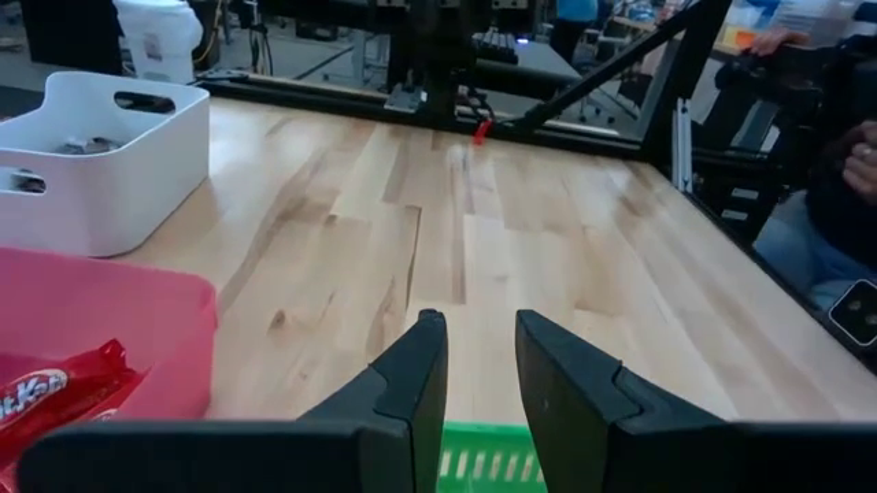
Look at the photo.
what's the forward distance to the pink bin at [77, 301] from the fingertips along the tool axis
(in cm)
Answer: 10.5
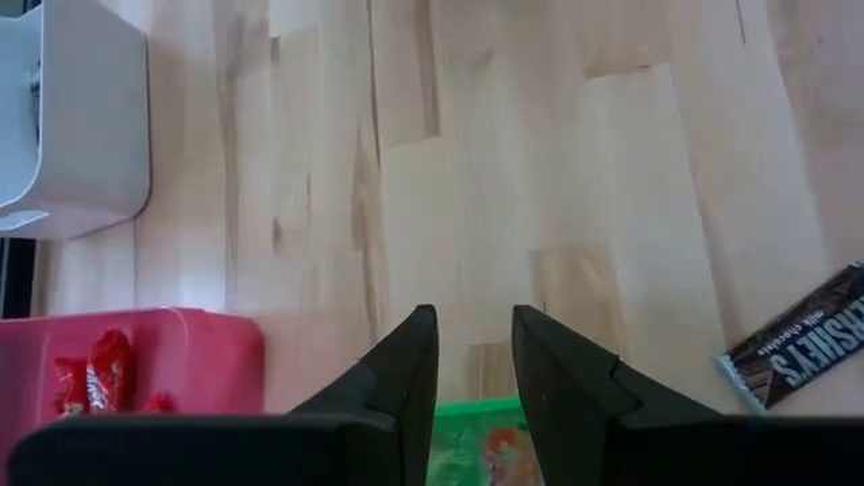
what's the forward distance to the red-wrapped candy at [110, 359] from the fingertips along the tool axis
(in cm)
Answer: 17.5
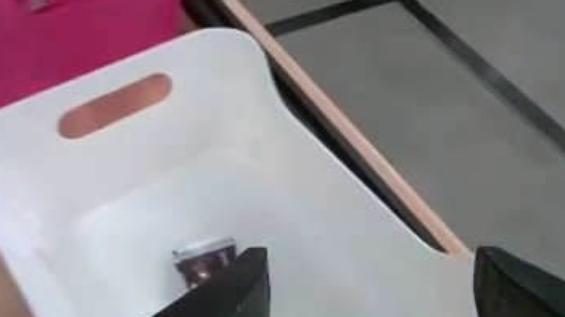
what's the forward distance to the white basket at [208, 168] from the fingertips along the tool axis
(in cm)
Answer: 18.6
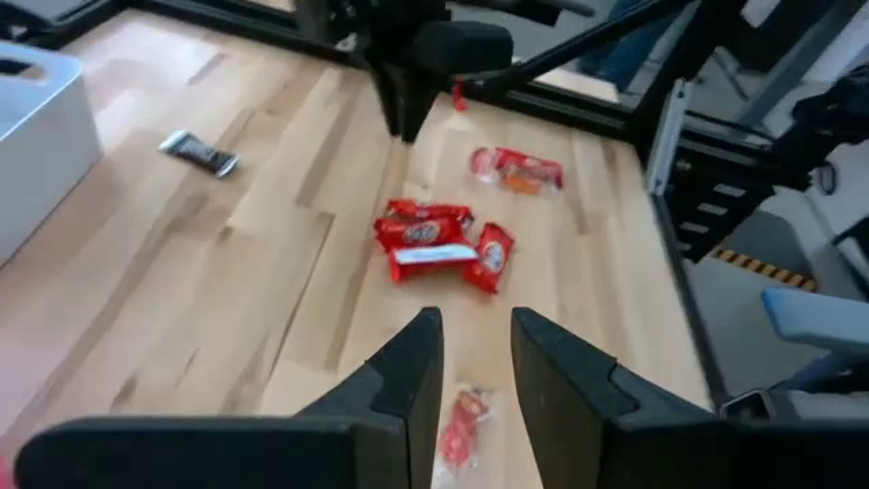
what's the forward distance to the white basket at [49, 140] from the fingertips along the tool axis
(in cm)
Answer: 24.3
